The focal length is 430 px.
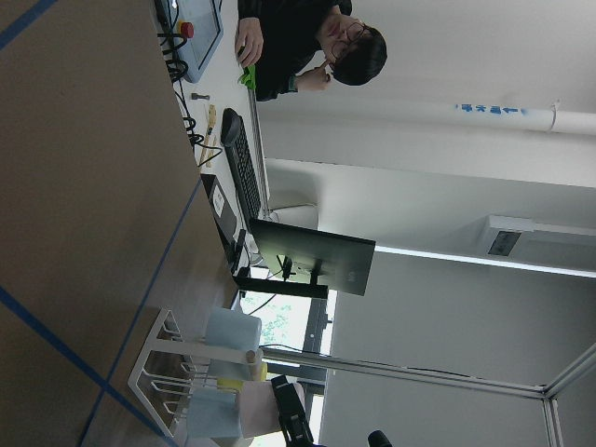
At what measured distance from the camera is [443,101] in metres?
2.626

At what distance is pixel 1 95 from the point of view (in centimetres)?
36.6

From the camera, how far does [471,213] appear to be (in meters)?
2.547

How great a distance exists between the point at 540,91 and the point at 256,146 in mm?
2001

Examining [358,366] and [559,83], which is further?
[559,83]

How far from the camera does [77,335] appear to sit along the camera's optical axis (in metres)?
0.505

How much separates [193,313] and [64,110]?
509mm

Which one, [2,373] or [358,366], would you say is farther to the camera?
[358,366]

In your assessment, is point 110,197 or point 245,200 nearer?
point 110,197

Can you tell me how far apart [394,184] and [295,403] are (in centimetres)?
203.5

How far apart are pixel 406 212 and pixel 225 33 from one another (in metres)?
1.777

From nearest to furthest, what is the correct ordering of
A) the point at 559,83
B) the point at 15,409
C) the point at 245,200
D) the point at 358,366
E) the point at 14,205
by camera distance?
the point at 14,205, the point at 15,409, the point at 358,366, the point at 245,200, the point at 559,83

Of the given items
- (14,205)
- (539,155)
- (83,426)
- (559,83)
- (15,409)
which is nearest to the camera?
(14,205)

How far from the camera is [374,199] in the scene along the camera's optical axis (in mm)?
2602

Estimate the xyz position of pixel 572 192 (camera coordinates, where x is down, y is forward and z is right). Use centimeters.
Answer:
(-17.8, 228.3, 144.8)

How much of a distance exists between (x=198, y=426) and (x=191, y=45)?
2.349 feet

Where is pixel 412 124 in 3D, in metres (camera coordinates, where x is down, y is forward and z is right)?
(-0.597, 2.541, 0.667)

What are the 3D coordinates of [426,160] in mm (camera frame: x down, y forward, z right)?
(-362, 2399, 706)

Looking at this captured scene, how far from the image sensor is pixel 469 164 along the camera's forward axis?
7.742 feet

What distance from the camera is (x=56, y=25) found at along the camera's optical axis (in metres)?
0.419

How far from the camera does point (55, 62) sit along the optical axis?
0.423 m

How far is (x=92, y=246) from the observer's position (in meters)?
0.515

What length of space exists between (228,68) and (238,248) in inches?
20.11
